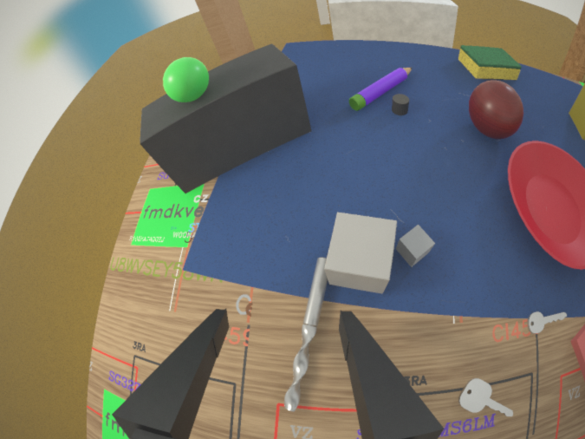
**Checking: how far is pixel 152,162 from my camera right now (mm)?**
337

**Depth ordering question: the cube at pixel 360,252 in front of the box at pixel 227,119 relative to the camera? Write 1 for yes and 0 for no.**
1

**The box at pixel 227,119 and the cube at pixel 360,252: distance (mm)?**
171

